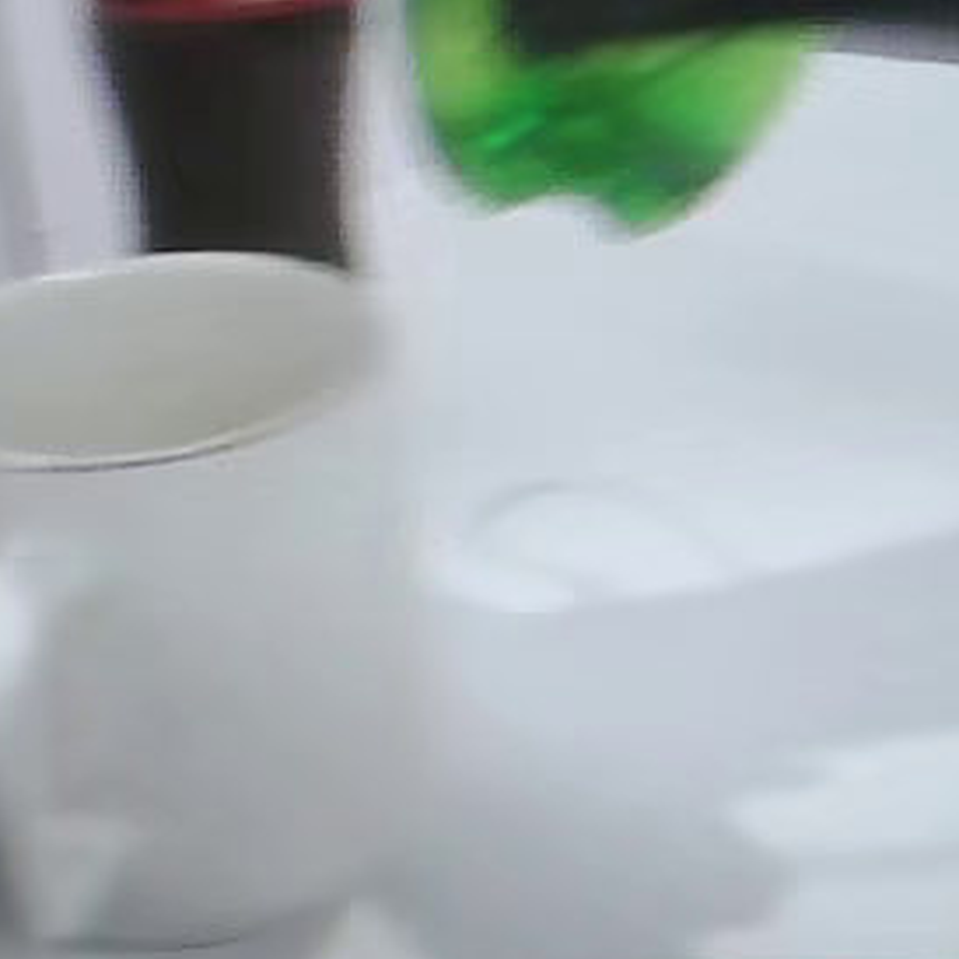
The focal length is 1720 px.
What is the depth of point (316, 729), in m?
0.27
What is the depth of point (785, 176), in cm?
57.8
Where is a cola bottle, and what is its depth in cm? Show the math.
Location: (232, 82)
Edge pixels: (113, 105), (348, 105)
Apparent size = 348 − 113 = 235 px
Actual size ≈ 5.0 cm
Distance from the camera = focal length × actual size / apparent size = 1720 × 5.0 / 235 = 36.6 cm
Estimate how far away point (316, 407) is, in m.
0.25
